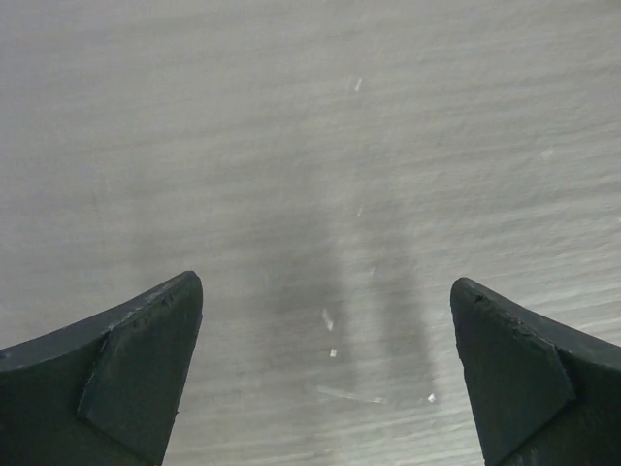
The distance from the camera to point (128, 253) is 0.239m.
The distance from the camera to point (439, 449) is 0.202m.
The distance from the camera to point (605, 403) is 0.063m.
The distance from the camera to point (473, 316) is 0.123m.
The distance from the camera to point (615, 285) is 0.212m.
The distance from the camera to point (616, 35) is 0.246m.
